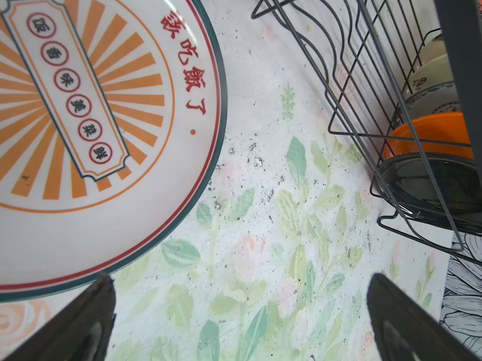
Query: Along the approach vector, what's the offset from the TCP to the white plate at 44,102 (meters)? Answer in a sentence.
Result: For the fingertips to be even with the white plate at 44,102, the arm must advance 0.061 meters.
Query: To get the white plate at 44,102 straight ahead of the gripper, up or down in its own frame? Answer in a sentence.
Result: For pointing at the white plate at 44,102, the required vertical shift in gripper coordinates is up.
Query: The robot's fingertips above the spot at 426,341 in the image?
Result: Yes.
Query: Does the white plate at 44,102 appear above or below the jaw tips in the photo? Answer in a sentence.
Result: In the photo, the white plate at 44,102 is above the jaw tips.
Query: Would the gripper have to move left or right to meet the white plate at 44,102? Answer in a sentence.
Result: Horizontally, the white plate at 44,102 is offset from the gripper to the left.
